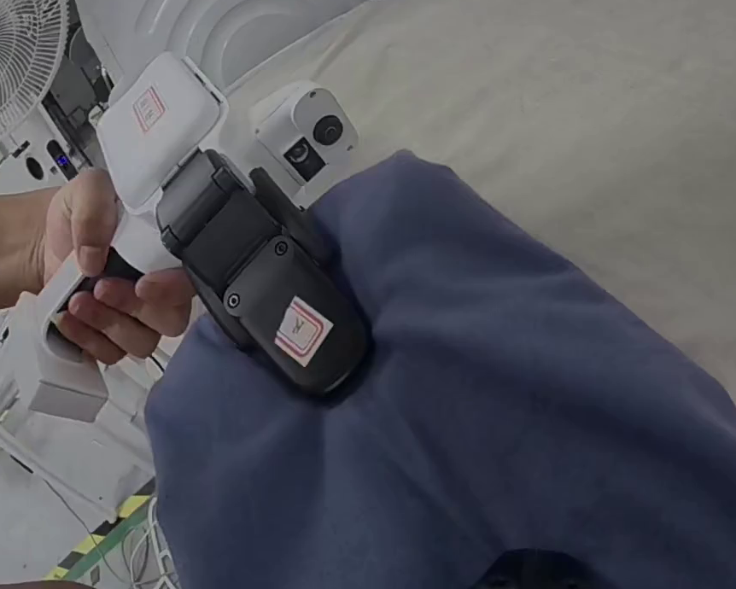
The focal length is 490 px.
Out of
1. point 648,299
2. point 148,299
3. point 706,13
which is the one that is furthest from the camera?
point 706,13

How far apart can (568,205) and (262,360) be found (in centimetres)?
14.9

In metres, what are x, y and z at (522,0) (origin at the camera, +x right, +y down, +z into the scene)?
(0.149, -0.346, 0.482)

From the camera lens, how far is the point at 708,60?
246mm

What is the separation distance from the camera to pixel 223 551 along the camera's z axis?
0.13m

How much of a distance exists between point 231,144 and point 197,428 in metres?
0.12

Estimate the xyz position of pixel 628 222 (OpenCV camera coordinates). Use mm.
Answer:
(109, -33, 185)

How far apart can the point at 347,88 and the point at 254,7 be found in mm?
609

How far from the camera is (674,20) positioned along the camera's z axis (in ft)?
1.01

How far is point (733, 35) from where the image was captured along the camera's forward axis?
25.9cm

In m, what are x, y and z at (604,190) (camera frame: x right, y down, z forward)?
(0.107, -0.051, 0.205)

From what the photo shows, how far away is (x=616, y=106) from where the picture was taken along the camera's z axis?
0.25 meters

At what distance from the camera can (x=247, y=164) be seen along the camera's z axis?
0.681ft

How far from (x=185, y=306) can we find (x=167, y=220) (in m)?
0.09

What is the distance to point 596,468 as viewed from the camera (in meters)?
0.10

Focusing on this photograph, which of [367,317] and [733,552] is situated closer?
[733,552]

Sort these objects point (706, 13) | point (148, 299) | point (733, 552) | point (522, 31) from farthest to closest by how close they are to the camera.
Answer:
point (522, 31), point (706, 13), point (148, 299), point (733, 552)

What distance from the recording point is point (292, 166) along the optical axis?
0.736 ft

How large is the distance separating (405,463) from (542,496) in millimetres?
40

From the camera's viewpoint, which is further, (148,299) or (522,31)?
(522,31)

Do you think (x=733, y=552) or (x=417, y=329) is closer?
(x=733, y=552)

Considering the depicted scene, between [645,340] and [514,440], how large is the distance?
0.150 ft

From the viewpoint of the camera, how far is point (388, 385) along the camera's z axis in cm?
14.5
